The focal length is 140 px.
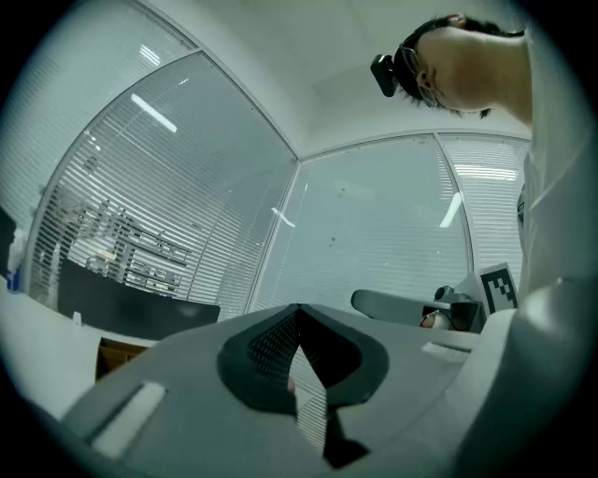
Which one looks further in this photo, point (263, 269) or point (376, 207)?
point (263, 269)

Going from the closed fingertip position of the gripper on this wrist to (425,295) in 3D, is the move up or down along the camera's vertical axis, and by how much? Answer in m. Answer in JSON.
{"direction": "down", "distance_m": 0.193}

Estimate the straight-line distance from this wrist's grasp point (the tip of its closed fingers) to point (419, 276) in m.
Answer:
0.64

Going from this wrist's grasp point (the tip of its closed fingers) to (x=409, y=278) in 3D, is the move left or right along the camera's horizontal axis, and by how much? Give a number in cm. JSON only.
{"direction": "right", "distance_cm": 46.7}

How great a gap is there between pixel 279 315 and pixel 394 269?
0.65 meters

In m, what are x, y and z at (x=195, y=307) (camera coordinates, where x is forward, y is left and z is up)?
(0.577, 0.527, -0.364)

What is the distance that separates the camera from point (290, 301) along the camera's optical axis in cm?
76.9

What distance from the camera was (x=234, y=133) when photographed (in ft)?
2.40

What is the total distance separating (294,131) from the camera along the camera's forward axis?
1.17 metres

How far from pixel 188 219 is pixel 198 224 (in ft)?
0.19

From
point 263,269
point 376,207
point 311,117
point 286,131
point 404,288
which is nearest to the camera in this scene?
point 404,288

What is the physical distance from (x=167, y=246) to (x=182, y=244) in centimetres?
7.3

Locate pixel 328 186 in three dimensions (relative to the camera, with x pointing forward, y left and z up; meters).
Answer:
(0.965, -0.204, 0.356)

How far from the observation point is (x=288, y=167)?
115.6 centimetres

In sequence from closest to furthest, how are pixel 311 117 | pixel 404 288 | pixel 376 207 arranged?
pixel 404 288, pixel 376 207, pixel 311 117

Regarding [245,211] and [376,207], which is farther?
[245,211]

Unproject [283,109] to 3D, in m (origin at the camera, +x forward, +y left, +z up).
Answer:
(1.025, 0.146, 1.149)

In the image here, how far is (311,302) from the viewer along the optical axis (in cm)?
70.3

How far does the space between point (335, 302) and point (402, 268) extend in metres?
0.34

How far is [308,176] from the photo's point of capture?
112.2 centimetres

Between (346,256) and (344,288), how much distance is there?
6.37 inches

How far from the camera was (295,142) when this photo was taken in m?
1.19

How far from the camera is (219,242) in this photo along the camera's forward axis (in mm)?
731

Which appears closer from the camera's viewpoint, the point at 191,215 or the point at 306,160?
the point at 191,215

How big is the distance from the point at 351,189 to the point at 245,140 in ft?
2.53

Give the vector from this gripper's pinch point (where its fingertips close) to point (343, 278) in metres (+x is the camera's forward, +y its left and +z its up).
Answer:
(0.557, -0.208, -0.158)

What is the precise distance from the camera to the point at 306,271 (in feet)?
2.60
